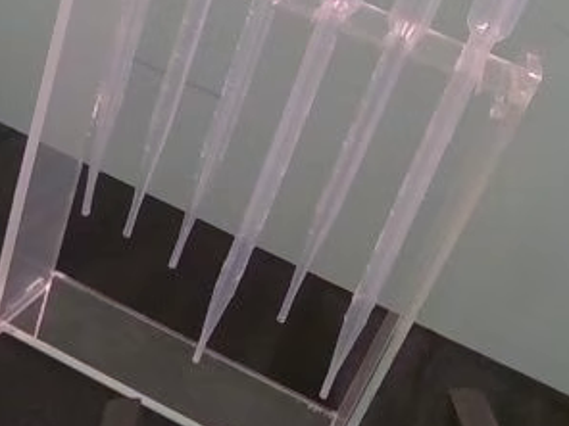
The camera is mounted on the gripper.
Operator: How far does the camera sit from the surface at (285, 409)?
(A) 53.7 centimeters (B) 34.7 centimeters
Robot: (B)
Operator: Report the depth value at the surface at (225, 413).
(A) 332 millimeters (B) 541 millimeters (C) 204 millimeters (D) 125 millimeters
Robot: (A)
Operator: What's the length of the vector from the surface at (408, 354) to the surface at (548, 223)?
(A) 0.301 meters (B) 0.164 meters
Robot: (A)
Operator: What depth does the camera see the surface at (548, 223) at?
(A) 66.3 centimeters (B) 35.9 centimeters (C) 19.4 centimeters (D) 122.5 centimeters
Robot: (A)
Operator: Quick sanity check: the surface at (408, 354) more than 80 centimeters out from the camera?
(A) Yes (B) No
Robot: (B)
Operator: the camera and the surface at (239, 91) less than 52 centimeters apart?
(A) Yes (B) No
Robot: (A)
